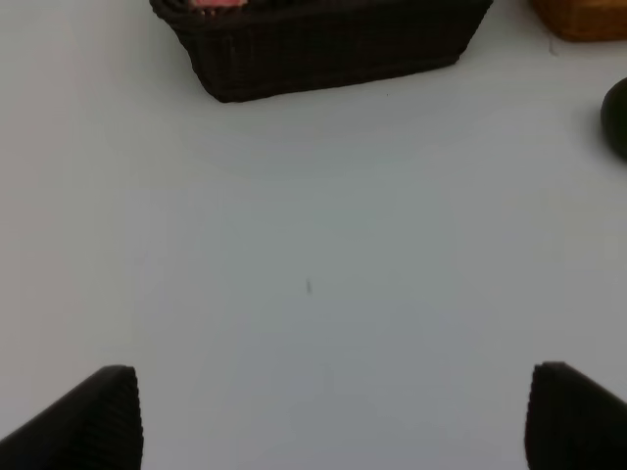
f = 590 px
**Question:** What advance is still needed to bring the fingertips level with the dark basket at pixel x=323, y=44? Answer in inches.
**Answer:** 15.5 inches

